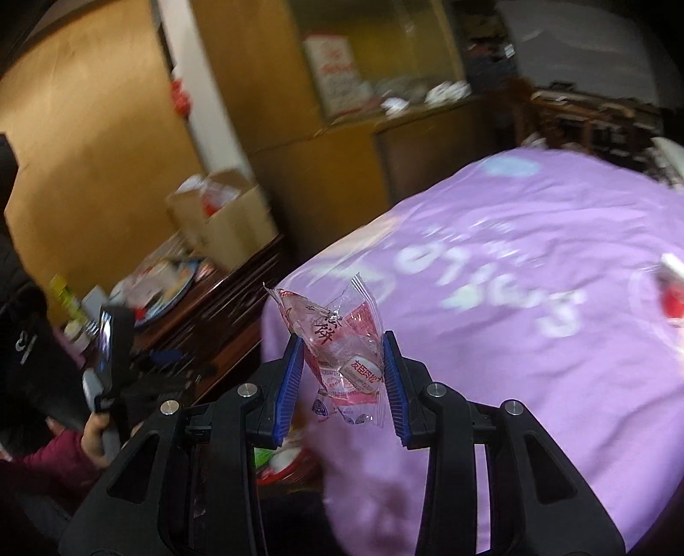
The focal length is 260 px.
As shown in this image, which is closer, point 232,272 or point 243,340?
point 232,272

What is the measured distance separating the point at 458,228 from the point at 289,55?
0.508 metres

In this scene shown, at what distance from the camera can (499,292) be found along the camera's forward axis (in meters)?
0.248

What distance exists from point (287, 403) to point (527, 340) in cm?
22.2

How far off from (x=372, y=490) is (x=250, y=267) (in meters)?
0.703

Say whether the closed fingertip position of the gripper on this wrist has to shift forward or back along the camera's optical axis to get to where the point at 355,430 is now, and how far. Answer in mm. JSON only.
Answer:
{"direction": "forward", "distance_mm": 64}

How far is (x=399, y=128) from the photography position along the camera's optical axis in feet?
1.600

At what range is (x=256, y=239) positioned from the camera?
2.422 ft

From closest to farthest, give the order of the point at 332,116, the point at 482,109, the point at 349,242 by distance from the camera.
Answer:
the point at 349,242 → the point at 332,116 → the point at 482,109

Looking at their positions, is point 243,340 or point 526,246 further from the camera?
point 243,340

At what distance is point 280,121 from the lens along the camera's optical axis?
1.887ft

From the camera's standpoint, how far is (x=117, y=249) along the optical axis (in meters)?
0.744

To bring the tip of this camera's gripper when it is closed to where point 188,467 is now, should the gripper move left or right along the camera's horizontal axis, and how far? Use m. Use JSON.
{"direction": "left", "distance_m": 0.045}

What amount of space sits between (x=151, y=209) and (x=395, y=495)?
1.128 m

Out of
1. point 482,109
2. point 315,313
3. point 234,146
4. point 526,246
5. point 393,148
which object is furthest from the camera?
point 482,109

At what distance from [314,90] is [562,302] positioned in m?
0.595

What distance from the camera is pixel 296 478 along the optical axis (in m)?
0.338

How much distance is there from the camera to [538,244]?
27.8 centimetres

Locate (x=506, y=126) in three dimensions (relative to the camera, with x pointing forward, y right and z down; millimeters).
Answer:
(1133, 949, -850)

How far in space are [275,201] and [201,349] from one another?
52.0 centimetres

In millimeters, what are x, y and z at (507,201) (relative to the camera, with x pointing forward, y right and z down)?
(381, 287, -126)

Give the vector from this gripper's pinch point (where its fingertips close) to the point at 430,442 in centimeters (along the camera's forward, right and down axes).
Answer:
(-6.9, 2.4, 1.1)

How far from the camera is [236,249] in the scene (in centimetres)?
69.5

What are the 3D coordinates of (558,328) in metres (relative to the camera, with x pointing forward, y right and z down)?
(0.185, 0.208, 0.053)

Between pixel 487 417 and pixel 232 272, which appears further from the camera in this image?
pixel 232 272

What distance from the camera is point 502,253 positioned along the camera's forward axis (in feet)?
0.949

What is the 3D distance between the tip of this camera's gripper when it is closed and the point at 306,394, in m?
0.170
